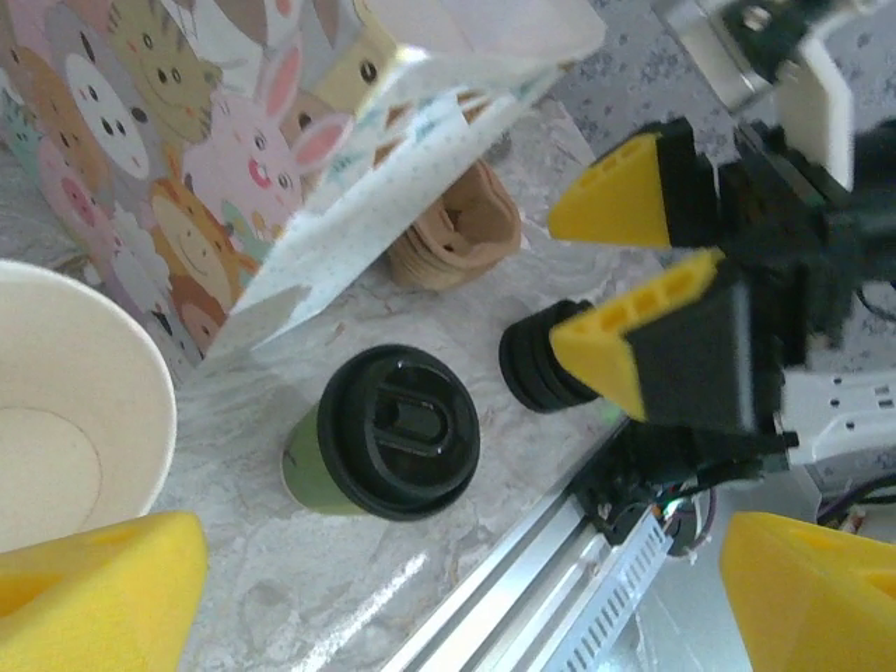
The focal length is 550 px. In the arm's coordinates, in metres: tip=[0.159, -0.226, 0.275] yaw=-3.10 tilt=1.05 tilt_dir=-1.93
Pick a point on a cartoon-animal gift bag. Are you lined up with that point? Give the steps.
Cartoon-animal gift bag: pixel (234, 153)
Where the gripper would land if lowered vertically: (179, 594)
Error right in the picture ≈ -0.044 m, after correcting for the viewing angle (in raw pixels, the point is right of the landing spot)
Error up in the picture ≈ 0.122 m
Picture right, in the arm's axes = (cos(yaw), sin(yaw)) = (cos(-3.10), sin(-3.10)) = (-0.999, -0.042)
Picture up, in the arm's axes = (-sin(yaw), cos(yaw)) = (0.042, -0.999)
Move = error right × picture right + error up × picture up = -0.044 × (-0.999, -0.042) + 0.122 × (0.042, -0.999) = (0.049, -0.120) m
Target = tip + move = (0.159, -0.226) + (0.049, -0.120) = (0.208, -0.346) m
Length of the move = √(0.049² + (-0.120)²) = 0.130 m
Lined up (within 0.02 m)? 0.130 ≥ 0.02, so no
